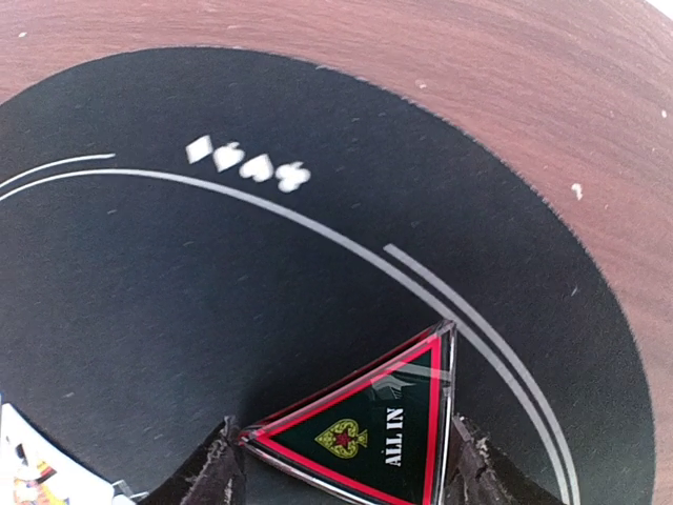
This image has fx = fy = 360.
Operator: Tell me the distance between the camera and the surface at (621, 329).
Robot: About 0.104 meters.
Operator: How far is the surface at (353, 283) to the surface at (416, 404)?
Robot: About 0.039 meters.
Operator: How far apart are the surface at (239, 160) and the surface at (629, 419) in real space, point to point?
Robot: About 0.176 meters.
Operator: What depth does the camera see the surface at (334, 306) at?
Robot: About 0.102 meters.
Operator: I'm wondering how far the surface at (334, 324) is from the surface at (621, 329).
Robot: About 0.108 meters.
